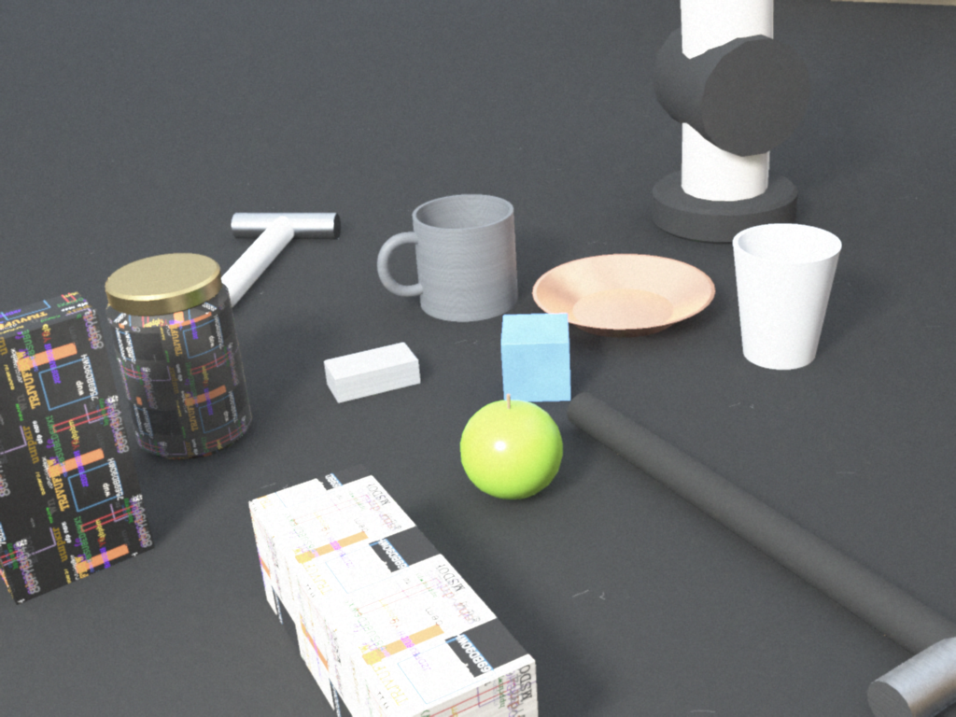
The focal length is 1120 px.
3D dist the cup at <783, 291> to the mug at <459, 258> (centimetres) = 27.0
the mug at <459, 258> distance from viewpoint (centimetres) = 94.0
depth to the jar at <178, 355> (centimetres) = 75.3
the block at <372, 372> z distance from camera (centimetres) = 85.2
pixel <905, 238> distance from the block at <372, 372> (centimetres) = 54.8
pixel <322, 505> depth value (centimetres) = 61.1
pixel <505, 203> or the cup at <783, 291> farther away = pixel <505, 203>
